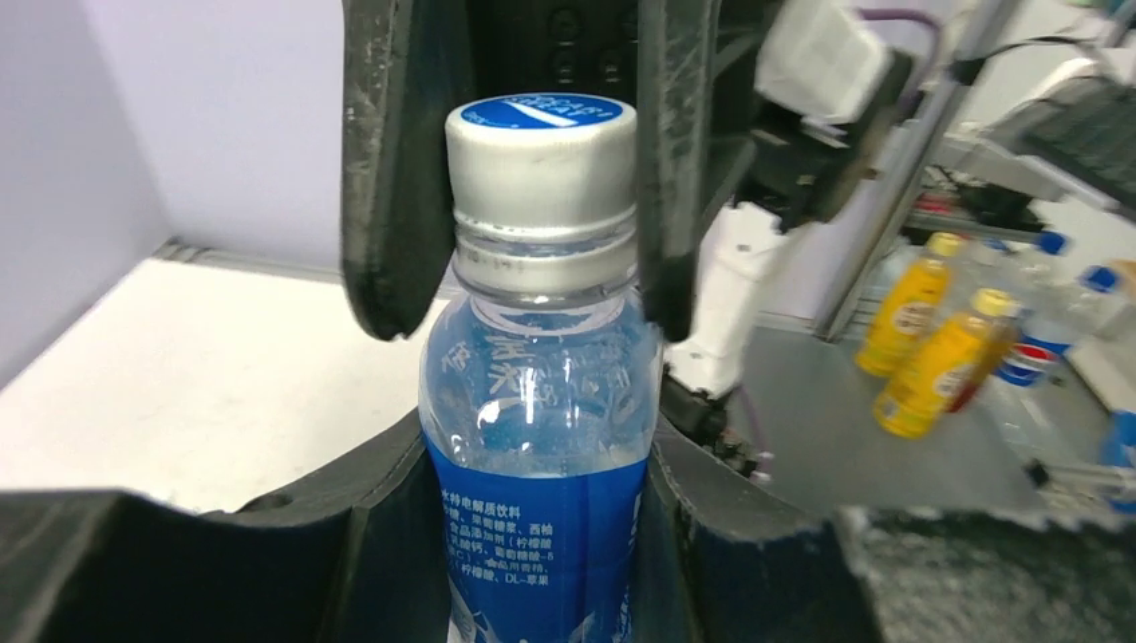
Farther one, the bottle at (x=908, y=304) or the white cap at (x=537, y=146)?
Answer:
the bottle
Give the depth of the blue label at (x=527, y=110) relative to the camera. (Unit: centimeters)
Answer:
roughly 8 centimeters
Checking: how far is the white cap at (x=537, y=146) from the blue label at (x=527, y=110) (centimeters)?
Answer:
roughly 1 centimeter
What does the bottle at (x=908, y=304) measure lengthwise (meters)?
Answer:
roughly 0.22 meters
